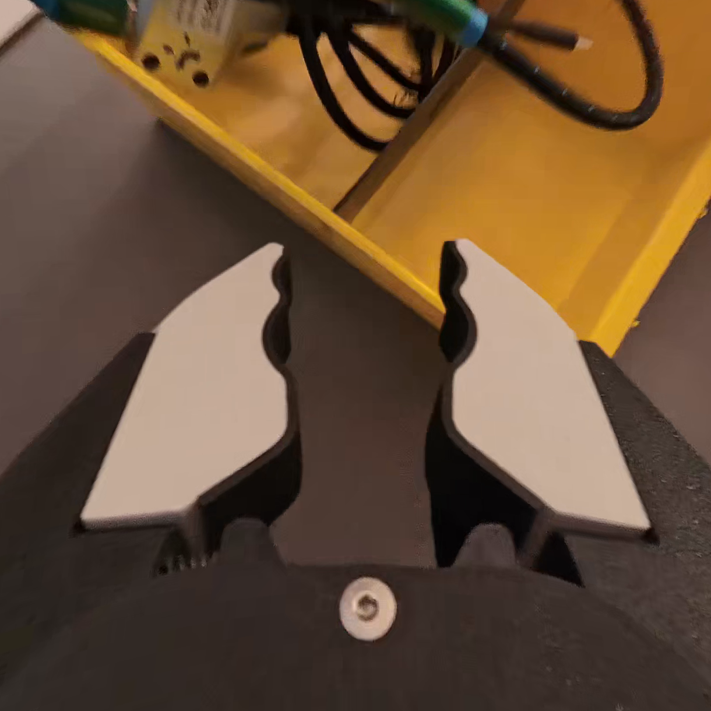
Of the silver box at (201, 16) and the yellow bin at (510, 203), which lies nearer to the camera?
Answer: silver box
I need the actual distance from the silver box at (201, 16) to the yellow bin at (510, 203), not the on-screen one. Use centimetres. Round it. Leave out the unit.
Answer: 20
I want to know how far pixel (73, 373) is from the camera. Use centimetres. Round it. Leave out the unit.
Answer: 26
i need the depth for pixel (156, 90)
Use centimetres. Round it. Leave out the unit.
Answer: 17
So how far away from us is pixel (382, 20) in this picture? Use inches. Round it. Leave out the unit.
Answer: 5
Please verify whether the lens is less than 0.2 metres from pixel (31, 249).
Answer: no
